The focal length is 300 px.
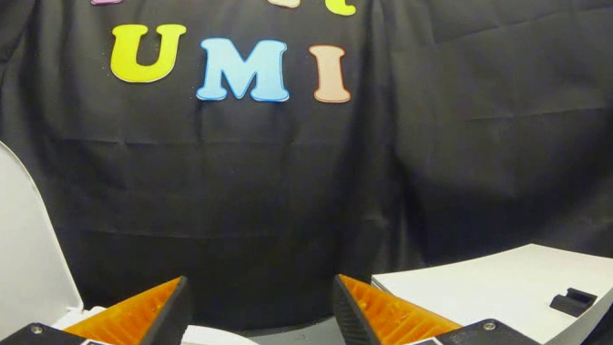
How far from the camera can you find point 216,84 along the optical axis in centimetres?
104.2

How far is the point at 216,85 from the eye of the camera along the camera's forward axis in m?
1.04

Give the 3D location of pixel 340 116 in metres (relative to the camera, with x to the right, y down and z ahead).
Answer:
(0.144, -0.266, 1.216)

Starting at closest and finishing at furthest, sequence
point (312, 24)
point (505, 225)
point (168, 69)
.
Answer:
point (505, 225) < point (168, 69) < point (312, 24)

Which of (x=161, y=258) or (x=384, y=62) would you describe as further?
(x=384, y=62)

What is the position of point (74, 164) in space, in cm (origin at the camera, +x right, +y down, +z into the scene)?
(-85.8, -2.2, 86.8)

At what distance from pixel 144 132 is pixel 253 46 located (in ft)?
1.90

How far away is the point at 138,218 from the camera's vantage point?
0.96 metres

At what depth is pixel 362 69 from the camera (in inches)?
48.91

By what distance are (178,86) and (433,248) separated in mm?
1206

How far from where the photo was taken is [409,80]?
118.3 centimetres

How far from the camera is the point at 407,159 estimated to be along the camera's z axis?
3.849 ft

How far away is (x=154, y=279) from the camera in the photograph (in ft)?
3.26

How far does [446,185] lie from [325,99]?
0.61m

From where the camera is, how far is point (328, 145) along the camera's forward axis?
1201 mm

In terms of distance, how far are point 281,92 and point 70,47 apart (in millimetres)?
909

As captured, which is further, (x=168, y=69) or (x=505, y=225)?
(x=168, y=69)

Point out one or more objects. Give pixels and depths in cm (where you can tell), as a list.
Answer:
- white box-like counter (490, 289)
- black cloth wall (236, 198): 108.9 cm
